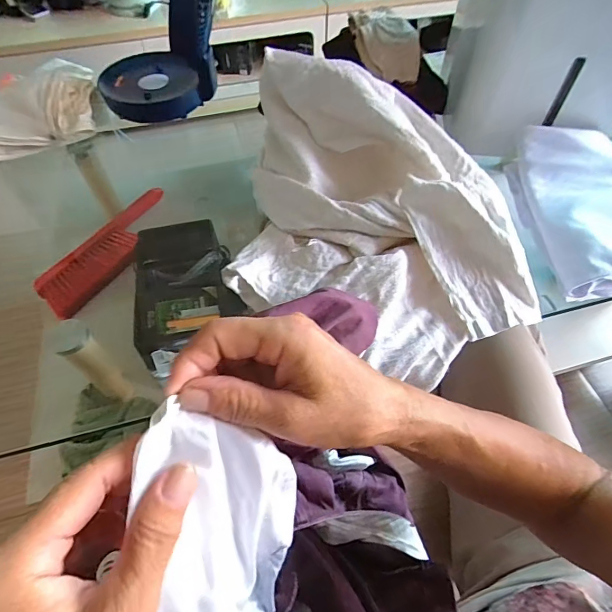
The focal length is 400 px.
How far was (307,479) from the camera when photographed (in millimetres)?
362

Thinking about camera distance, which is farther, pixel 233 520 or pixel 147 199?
pixel 147 199

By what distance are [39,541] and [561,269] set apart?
1.808 feet

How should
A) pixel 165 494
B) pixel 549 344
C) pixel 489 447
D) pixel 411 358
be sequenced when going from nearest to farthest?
pixel 165 494, pixel 489 447, pixel 411 358, pixel 549 344

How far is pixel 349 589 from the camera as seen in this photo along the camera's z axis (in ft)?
1.013

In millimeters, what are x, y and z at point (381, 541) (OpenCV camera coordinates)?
(69, 216, 365)

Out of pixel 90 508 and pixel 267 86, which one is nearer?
pixel 90 508

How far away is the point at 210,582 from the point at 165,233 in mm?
615

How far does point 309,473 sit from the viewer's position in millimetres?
366

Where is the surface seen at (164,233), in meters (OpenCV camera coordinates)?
(-0.251, -0.129, 0.705)

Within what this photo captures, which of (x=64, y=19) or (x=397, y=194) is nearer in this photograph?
(x=397, y=194)

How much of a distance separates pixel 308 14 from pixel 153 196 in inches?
43.66

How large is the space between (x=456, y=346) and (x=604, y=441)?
719 mm

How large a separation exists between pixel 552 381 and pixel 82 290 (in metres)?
0.760

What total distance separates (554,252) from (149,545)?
52.8 centimetres

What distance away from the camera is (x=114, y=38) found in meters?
1.347

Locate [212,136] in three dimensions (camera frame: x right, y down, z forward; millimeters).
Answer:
(-196, -355, 835)

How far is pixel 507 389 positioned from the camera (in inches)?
20.84

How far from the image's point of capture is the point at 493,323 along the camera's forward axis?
0.445m

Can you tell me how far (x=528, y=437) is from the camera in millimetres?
294

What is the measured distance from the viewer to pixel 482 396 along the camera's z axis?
546 mm

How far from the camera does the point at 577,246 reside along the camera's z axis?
47.7 centimetres

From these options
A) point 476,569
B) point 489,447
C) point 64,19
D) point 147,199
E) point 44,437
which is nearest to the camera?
point 489,447
